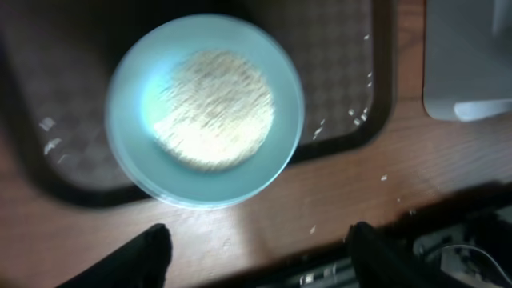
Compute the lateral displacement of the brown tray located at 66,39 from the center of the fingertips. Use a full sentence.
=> To be in line with the brown tray located at 66,39, the fingertips should slide 4.9 in left.
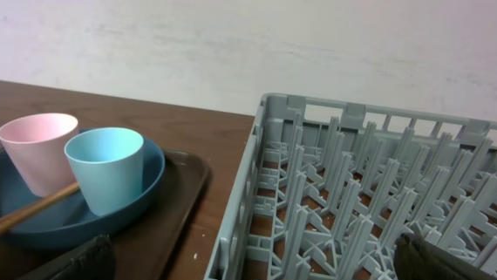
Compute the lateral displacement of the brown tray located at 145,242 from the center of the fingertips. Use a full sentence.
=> To be in line with the brown tray located at 145,242, the fingertips should slide 4.4 in left.
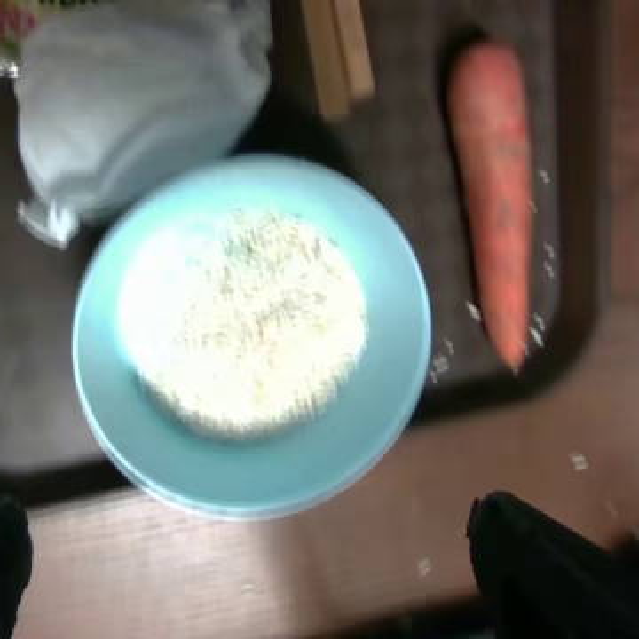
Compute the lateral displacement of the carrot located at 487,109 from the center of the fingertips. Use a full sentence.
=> To be in line with the carrot located at 487,109, the fingertips should slide 3.5 in right.
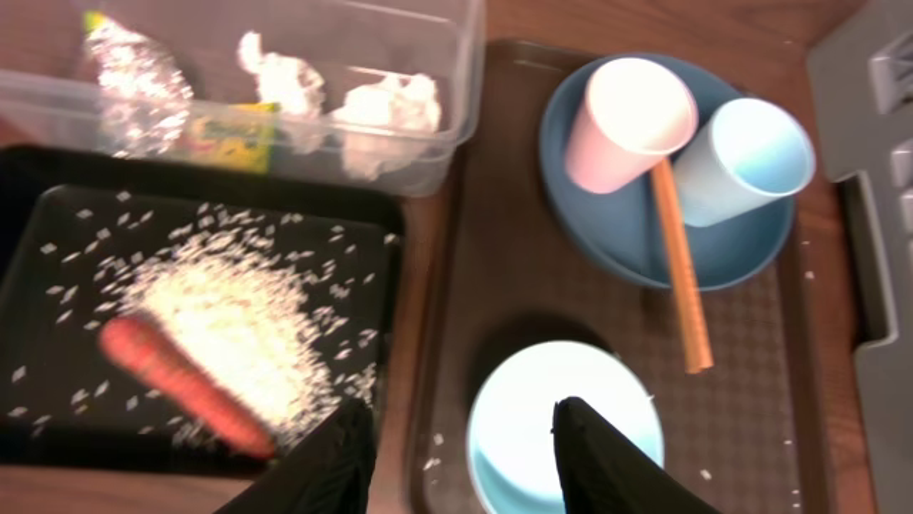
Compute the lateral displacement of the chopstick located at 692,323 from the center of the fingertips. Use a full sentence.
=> To be in line with the chopstick located at 692,323, the fingertips should slide 5.8 in right.
